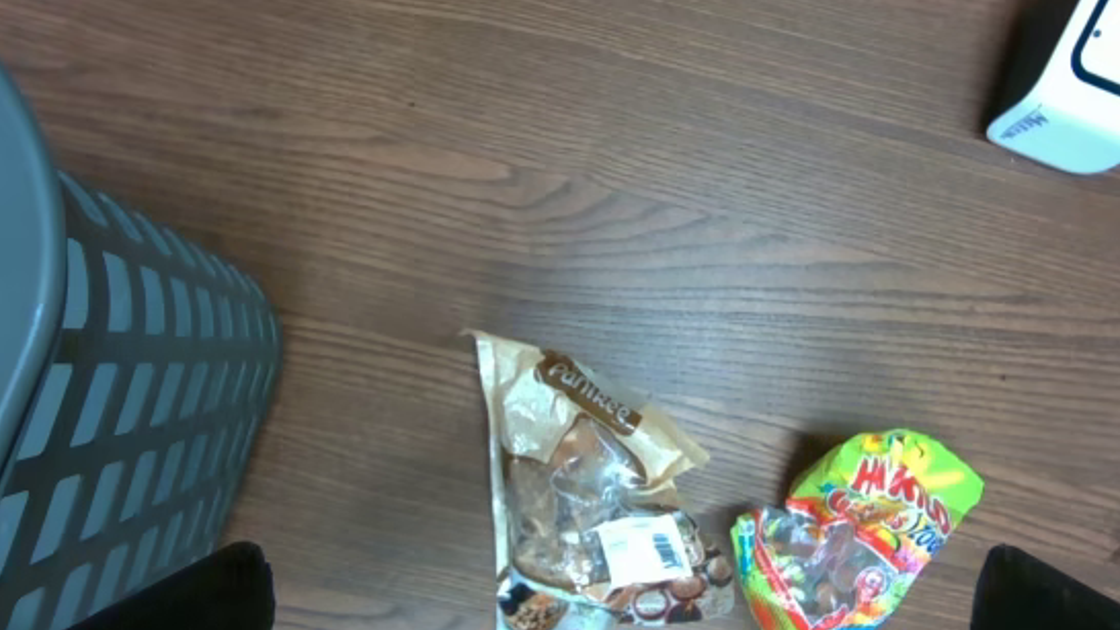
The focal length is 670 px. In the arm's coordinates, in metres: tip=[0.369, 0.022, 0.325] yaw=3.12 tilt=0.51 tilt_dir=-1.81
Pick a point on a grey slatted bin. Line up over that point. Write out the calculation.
Grey slatted bin: pixel (115, 331)
Going straight down, the gripper lands at: (550, 422)
Error right in the image ≈ -0.144 m
Error up in the image ≈ 0.041 m
Image right, in the arm's axes = (cos(yaw), sin(yaw)) = (cos(3.12), sin(3.12)) = (-1.000, 0.022)
Image up, in the arm's axes = (-sin(yaw), cos(yaw)) = (-0.022, -1.000)
Move = error right * image right + error up * image up = -0.144 * (-1.000, 0.022) + 0.041 * (-0.022, -1.000) = (0.143, -0.044) m
New position = tip + move = (0.369, 0.022) + (0.143, -0.044) = (0.512, -0.022) m
Distance to move = sqrt(0.143^2 + (-0.044)^2) = 0.150 m
Already lined up (within 0.02 m)? 0.150 >= 0.02, so no
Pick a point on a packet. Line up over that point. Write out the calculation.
Packet: pixel (831, 553)
Going straight down, the gripper lands at: (550, 422)
Error right in the image ≈ 0.169 m
Error up in the image ≈ -0.077 m
Image right, in the arm's axes = (cos(yaw), sin(yaw)) = (cos(3.12), sin(3.12)) = (-1.000, 0.022)
Image up, in the arm's axes = (-sin(yaw), cos(yaw)) = (-0.022, -1.000)
Move = error right * image right + error up * image up = 0.169 * (-1.000, 0.022) + (-0.077) * (-0.022, -1.000) = (-0.167, 0.081) m
New position = tip + move = (0.369, 0.022) + (-0.167, 0.081) = (0.202, 0.103) m
Distance to move = sqrt((-0.167)^2 + 0.081^2) = 0.186 m
Already lined up (within 0.02 m)? 0.186 >= 0.02, so no
